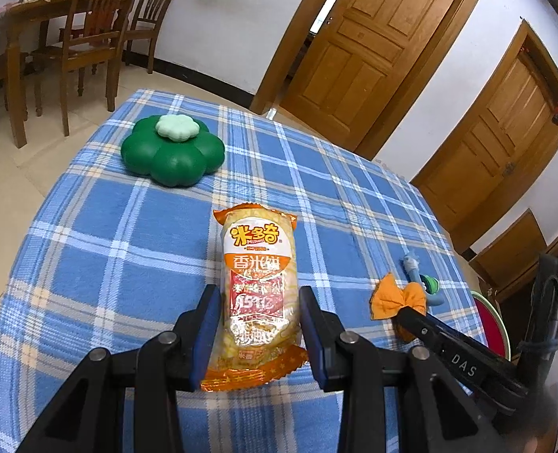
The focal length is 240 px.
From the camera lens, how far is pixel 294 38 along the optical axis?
126.1 centimetres

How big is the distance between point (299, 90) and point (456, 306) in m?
2.007

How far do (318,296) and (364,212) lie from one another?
0.149 m

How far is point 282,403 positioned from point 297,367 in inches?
1.77

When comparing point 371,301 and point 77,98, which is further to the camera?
point 77,98

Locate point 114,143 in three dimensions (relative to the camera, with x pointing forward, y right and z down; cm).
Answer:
(18.5, -15.6, -8.1)

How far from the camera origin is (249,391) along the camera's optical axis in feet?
0.378

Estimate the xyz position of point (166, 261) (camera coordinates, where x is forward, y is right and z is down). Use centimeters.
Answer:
(14.4, -7.2, 2.3)

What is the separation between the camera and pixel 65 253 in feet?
0.361

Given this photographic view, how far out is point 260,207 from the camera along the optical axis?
0.137 metres

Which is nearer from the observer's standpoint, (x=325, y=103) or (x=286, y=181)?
(x=286, y=181)

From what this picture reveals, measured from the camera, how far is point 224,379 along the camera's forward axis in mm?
90

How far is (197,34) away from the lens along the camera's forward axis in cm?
133.9

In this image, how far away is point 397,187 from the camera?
41.2 centimetres

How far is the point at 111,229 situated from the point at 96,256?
24mm

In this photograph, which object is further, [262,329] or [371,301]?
[371,301]

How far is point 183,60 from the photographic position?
1.508 meters

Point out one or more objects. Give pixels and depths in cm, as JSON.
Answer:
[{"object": "crinkly snack packet", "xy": [258, 279], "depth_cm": 11.1}]
